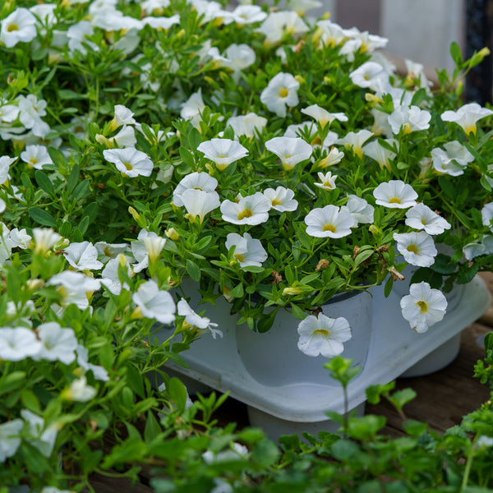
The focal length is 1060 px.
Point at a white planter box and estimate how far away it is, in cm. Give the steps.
Location: (323, 389)
Edge pixels: (172, 370), (488, 306)
Size in pixels = √((488 − 172)² + (370 − 306)²) = 322 px
Real size ≈ 20.7 cm
Distance = focal length × real size / size in pixels = 1060 × 20.7 / 322 = 68.1 cm
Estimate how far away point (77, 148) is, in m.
0.685
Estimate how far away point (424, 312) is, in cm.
63.8
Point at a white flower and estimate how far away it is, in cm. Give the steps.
Location: (323, 335)
Edge pixels: (298, 338), (350, 332)
Size in pixels = √((350 − 298)² + (338 − 332)²) = 52 px
Real size ≈ 3.0 cm
Distance = focal length × real size / size in pixels = 1060 × 3.0 / 52 = 61.2 cm
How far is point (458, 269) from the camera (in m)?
0.688
